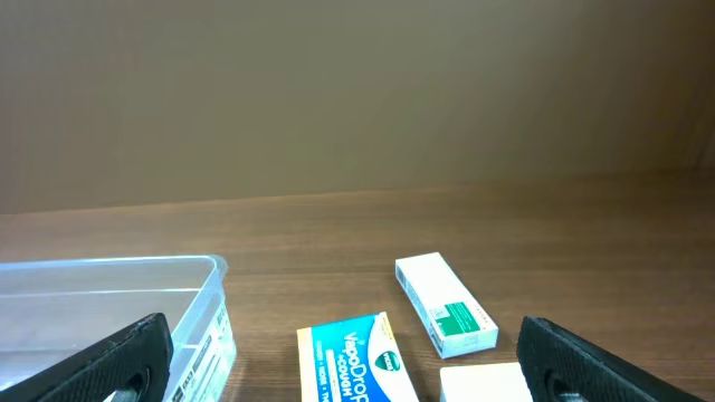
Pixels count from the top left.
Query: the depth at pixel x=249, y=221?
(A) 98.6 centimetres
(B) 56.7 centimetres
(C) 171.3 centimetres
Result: B
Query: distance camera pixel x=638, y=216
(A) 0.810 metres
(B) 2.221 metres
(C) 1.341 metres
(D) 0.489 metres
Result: D
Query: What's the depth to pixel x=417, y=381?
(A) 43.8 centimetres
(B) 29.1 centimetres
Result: B
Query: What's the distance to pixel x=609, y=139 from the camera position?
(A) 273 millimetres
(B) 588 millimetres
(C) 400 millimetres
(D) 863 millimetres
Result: B
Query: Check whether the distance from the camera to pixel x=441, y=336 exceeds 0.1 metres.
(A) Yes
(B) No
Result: A
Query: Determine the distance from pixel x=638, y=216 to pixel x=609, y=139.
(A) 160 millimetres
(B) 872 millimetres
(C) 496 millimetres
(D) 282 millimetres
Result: A
